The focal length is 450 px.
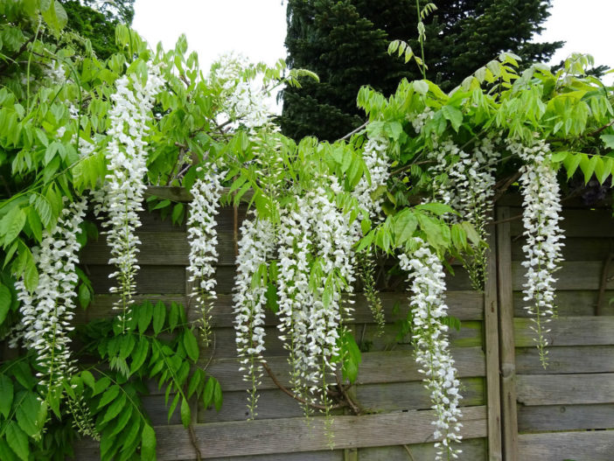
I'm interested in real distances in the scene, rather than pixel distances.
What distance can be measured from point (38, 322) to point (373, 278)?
5.11ft

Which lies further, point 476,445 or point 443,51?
point 443,51

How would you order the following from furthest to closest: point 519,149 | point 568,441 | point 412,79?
point 412,79 > point 568,441 > point 519,149

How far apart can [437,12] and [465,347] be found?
251 inches

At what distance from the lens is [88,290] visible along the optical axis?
1872mm

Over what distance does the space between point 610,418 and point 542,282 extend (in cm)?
118

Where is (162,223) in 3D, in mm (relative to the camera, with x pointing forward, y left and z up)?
(2152, 698, 34)

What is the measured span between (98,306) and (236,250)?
0.67 meters

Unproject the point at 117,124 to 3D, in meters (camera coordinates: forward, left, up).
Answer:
(1.80, 0.76, 0.43)

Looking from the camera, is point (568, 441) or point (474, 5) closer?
point (568, 441)

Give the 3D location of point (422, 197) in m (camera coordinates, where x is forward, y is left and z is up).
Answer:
(2.39, -0.62, 0.18)

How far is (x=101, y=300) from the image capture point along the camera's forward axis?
2.04 m

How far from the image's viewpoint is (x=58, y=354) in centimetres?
172

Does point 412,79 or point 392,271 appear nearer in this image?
point 392,271

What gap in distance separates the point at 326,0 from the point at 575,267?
512 cm

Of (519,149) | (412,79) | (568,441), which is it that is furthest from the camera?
(412,79)

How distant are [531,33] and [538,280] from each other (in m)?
5.33

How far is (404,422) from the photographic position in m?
2.28

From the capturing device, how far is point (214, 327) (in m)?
2.16

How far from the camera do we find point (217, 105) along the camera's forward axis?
206cm

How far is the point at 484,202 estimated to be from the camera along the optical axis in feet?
7.24

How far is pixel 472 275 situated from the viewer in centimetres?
227

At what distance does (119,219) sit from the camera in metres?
1.79
